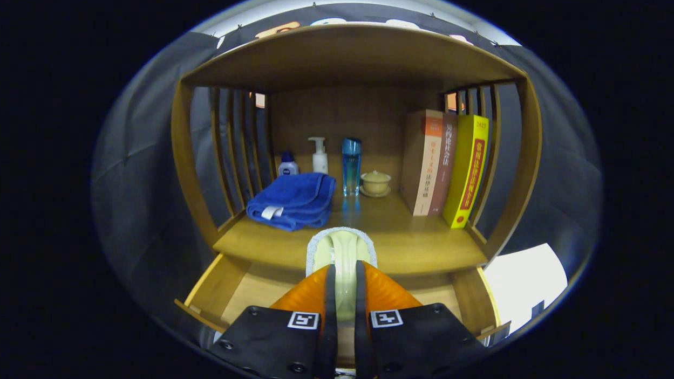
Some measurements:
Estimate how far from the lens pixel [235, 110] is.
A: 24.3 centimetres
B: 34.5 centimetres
B
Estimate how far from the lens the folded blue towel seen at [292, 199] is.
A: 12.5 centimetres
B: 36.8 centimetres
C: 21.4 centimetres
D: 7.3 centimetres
B
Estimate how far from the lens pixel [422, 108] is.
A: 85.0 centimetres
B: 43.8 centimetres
B
